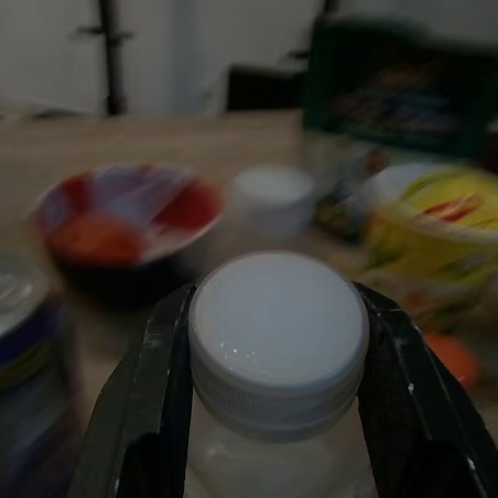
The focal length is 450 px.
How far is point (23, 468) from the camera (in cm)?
17.0
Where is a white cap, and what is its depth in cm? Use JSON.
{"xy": [278, 327], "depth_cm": 8.3}
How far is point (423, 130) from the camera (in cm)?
34.3
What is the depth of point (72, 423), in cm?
18.5
